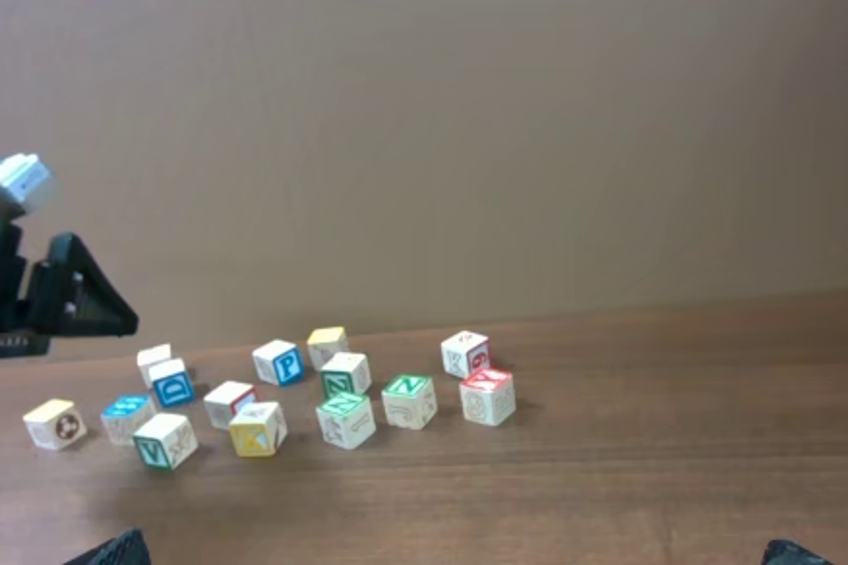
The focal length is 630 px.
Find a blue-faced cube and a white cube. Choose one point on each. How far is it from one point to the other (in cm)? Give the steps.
Blue-faced cube: pixel (275, 358), depth ≈ 56.6 cm
White cube: pixel (53, 420), depth ≈ 51.7 cm
Difference in the image plane ≈ 17.9 cm
Depth difference = 56.6 − 51.7 = 4.9 cm
Total distance = √(difference in the image plane² + depth difference²) = √(17.9² + 4.9²) = 18.6 cm
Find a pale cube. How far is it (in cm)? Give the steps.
Position in the image: (345, 415)
Edges: (340, 393), (353, 448)
Apparent size = √((353 − 340)² + (448 − 393)²) = 57 px
Real size ≈ 4.2 cm
Depth = focal length × real size ÷ apparent size = 630 × 4.2 ÷ 57 = 46.4 cm
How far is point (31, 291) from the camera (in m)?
0.360
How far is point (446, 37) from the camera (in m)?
0.536
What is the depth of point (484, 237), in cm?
60.7
